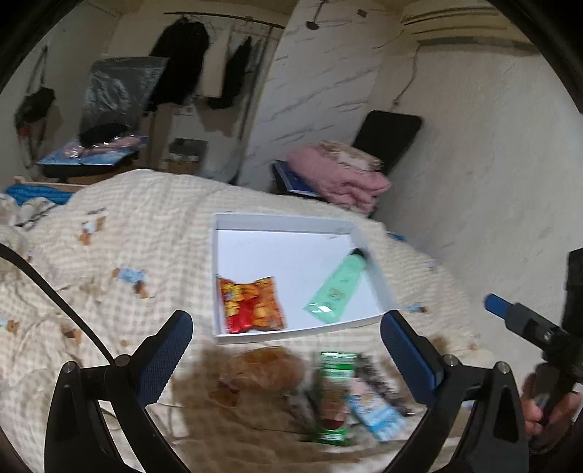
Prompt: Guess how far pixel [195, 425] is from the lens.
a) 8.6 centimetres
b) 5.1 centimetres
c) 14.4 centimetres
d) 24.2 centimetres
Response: c

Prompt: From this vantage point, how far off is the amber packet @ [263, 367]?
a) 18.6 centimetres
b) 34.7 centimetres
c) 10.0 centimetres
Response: a

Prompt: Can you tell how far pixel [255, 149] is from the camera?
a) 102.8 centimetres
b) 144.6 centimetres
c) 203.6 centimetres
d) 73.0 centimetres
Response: b

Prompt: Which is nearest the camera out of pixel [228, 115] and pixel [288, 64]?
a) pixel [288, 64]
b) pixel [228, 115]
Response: a

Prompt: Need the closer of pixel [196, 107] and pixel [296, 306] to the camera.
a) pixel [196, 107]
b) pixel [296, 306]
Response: b

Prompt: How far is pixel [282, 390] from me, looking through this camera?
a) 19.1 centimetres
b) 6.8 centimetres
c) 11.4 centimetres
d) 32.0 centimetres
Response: a

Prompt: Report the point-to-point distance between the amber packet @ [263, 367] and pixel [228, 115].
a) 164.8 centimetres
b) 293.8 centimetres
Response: a

